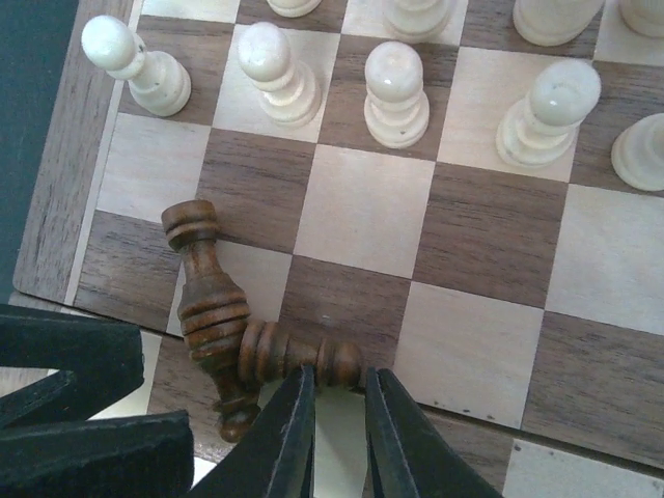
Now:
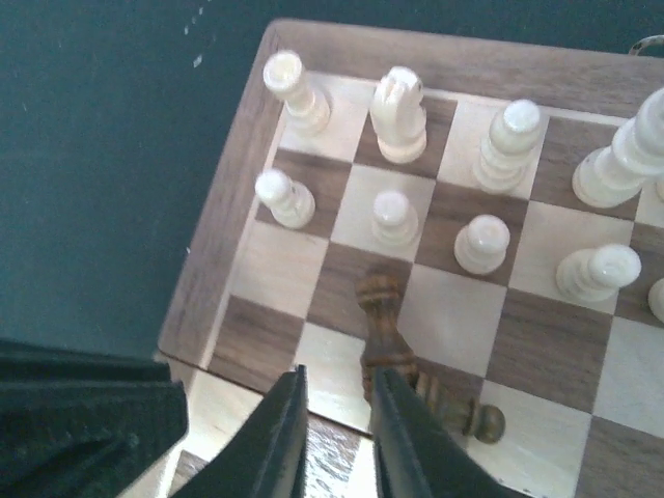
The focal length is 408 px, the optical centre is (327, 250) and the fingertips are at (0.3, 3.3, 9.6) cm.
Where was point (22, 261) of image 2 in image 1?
out of view
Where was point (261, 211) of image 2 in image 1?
[125, 99]
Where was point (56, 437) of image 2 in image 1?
out of view
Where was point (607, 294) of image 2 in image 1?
[559, 148]
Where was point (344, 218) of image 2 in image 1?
[229, 95]
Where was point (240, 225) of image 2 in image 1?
[100, 121]
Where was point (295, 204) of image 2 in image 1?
[154, 77]
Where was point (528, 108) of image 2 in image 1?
out of view
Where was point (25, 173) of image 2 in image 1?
out of view
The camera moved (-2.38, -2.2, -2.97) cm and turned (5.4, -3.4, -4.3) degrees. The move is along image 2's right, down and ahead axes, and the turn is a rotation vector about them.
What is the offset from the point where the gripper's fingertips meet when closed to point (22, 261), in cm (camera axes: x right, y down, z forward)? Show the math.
Same point in image 1: out of view, so can't triangulate
Estimated depth ≈ 21.2 cm
Right of the camera ≈ -16.1 cm
Down from the camera ≈ 0.6 cm
From the fingertips = (right, down, depth) - fingertips = (-16.1, 0.6, 21.2) - (0.3, 3.3, 9.6) = (-16.4, -2.7, 11.6) cm
Between the fingers? no
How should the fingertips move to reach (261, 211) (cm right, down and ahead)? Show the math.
Same point in image 1: (125, 99)
Lens distortion: small
Without the rotation = (125, 99) rotated by (-5.4, 3.4, 4.3) degrees = (170, 132)
Parallax in x = 170 - 261 = -91 px
Pixels from centre = 170 - 327 = -157 px
Depth = (focal length × move right - pixels from centre × move ahead) / parallax = (408 × (-2.38) - (-157) × (-2.97)) / (-91) = (-971.04 - 466.29) / (-91) = -1437.33 / (-91) = 15.8 cm
Right of the camera = (x - centre x) × depth / focal length = (261 - 327) × 15.8 / 408 = -2.6 cm
Down from the camera = (y - centre y) × depth / focal length = (211 - 250) × 15.8 / 408 = -1.5 cm
From the fingertips = (right, down, depth) - fingertips = (-2.6, -1.5, 15.8) - (0.3, 3.3, 9.6) = (-2.9, -4.8, 6.2) cm
Between the fingers? no
